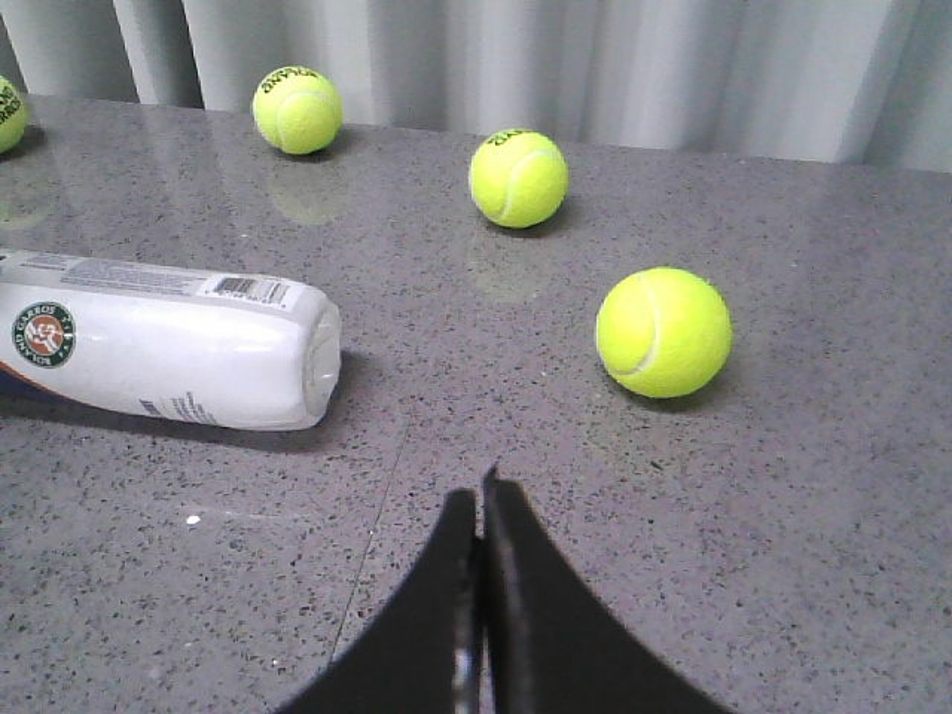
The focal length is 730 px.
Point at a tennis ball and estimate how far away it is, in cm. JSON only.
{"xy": [516, 170], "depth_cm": 48.2}
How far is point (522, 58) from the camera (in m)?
0.61
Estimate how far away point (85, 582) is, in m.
0.30
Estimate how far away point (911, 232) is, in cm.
53.1
